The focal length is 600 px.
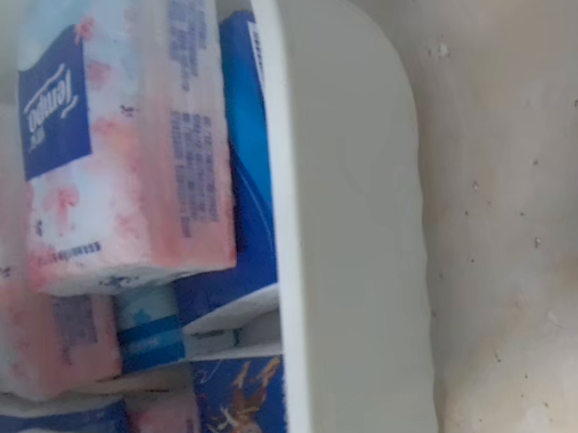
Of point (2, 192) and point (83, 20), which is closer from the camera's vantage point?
point (83, 20)

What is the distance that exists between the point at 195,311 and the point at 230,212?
3.6 centimetres

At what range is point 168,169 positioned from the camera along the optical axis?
0.158m

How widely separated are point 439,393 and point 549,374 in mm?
36

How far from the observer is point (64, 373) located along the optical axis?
19.2 cm

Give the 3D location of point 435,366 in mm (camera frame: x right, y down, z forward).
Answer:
(43, 41, 171)

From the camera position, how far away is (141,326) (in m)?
0.199

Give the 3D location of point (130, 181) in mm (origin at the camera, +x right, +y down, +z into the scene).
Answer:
(-32, -6, 154)

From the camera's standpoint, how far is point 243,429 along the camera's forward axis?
176mm

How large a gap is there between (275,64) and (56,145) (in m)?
0.071

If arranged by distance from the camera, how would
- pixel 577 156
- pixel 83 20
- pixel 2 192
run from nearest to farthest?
pixel 577 156
pixel 83 20
pixel 2 192

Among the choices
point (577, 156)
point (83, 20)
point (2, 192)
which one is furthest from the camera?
point (2, 192)

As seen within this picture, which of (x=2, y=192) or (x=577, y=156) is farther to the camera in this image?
(x=2, y=192)

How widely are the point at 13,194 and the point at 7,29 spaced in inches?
1.81

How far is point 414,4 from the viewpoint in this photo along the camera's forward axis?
0.584 feet

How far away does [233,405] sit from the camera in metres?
0.179

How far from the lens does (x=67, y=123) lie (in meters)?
0.168

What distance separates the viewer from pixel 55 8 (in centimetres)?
17.5

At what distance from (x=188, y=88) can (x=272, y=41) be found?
0.147ft

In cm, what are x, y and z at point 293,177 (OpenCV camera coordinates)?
(0.2, -0.7, 11.9)

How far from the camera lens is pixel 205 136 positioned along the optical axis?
16.4cm

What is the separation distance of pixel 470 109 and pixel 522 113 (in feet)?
0.052
